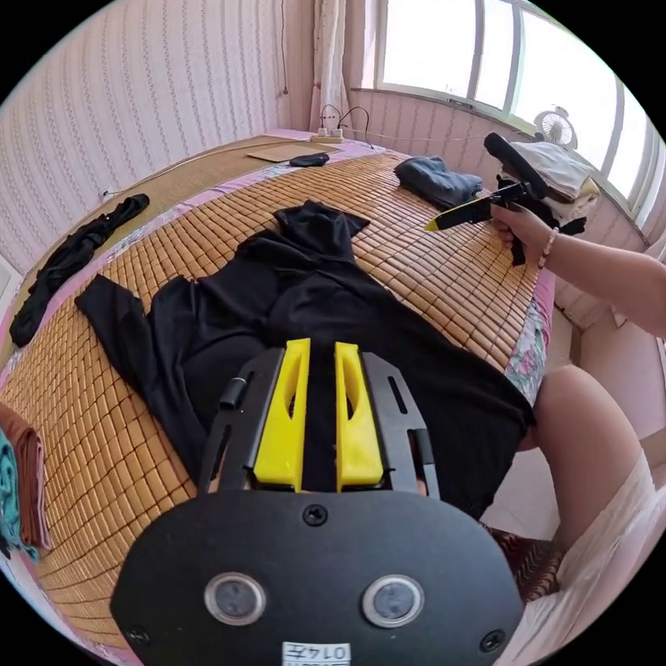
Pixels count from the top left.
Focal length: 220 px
measured distance the surface at column 423, row 394 to the surface at column 473, row 429 (inches) = 4.2
camera range to the surface at column 422, row 310 (inches) = 17.0
depth at the surface at column 423, row 394 (inches) = 13.2
viewer distance to the surface at column 486, row 299 (inches) = 18.3
camera range to the surface at column 473, row 429 (inches) = 12.0
measured depth of the surface at column 134, row 336 (inches) = 13.0
range to the surface at column 183, row 439 (inches) = 10.5
